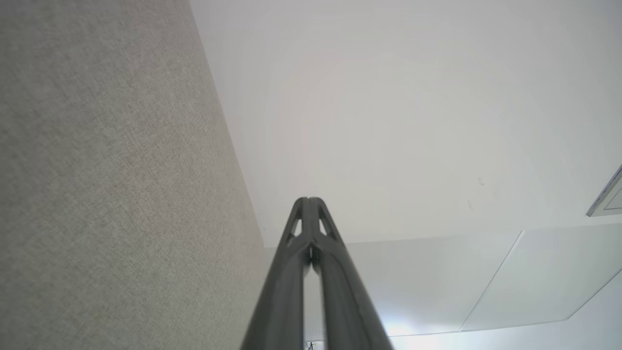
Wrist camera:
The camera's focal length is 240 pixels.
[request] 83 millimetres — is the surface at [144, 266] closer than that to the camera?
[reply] nope
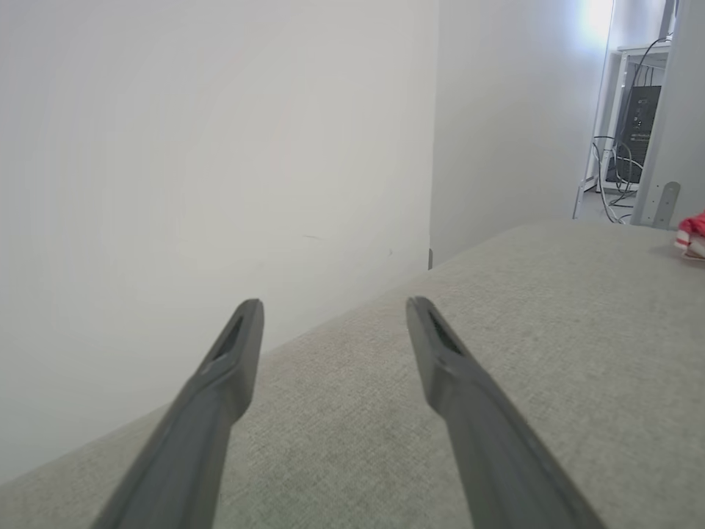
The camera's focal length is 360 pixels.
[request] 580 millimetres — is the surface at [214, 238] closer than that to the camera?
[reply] yep
